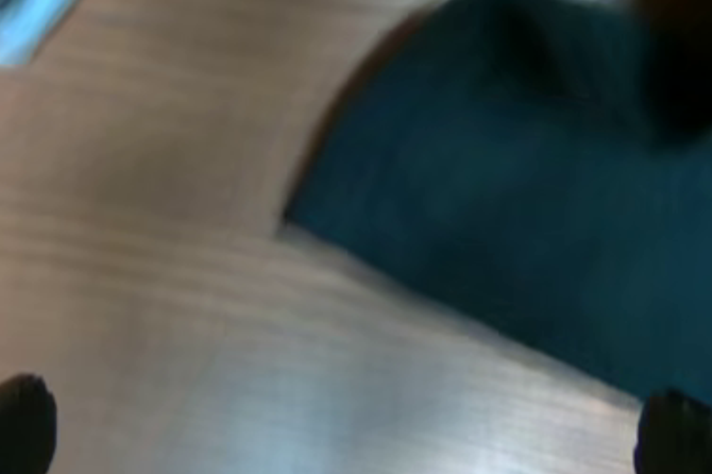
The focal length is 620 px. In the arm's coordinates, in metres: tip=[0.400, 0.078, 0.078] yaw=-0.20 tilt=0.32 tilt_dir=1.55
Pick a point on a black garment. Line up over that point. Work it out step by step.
Black garment: at (684, 237)
Where the gripper would land: (363, 270)
Gap right in the image ≈ 0.090 m
Gap up in the image ≈ 0.012 m
Image right, in the arm's axes = (cos(yaw), sin(yaw)) = (cos(-0.20), sin(-0.20)) = (0.980, -0.199)
Image up, in the arm's axes = (-sin(yaw), cos(yaw)) = (0.199, 0.980)
Move = gap right × image right + gap up × image up = 0.090 × (0.980, -0.199) + 0.012 × (0.199, 0.980) = (0.091, -0.006) m
Target = tip + move = (0.400, 0.078) + (0.091, -0.006) = (0.491, 0.072) m
Length of the move = √(0.091² + (-0.006)²) = 0.091 m
Lined up already (within 0.02 m)? 0.091 ≥ 0.02, so no
